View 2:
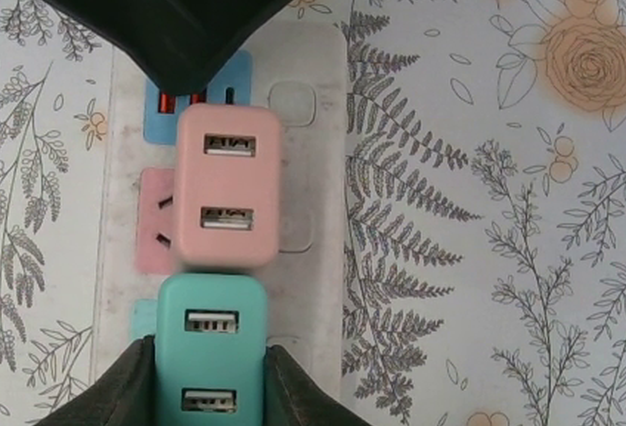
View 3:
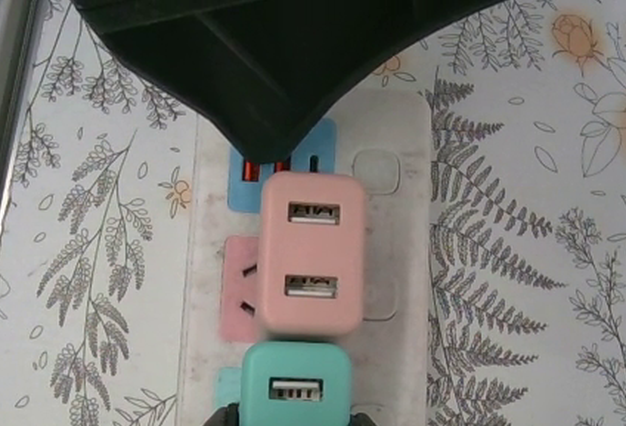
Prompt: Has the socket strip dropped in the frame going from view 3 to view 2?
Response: no

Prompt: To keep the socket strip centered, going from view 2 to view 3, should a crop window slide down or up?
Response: down

